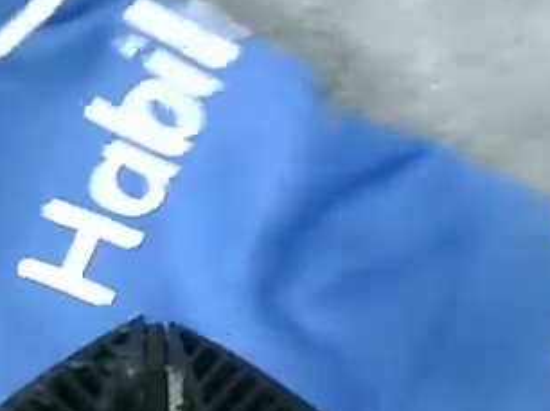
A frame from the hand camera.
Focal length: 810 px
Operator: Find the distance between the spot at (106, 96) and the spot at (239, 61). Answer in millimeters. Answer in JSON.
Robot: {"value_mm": 27}
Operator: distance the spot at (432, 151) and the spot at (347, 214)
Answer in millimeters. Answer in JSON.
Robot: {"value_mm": 21}
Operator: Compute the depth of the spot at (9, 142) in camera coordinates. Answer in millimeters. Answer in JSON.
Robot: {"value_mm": 159}
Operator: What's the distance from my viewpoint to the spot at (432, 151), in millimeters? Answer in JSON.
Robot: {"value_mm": 169}
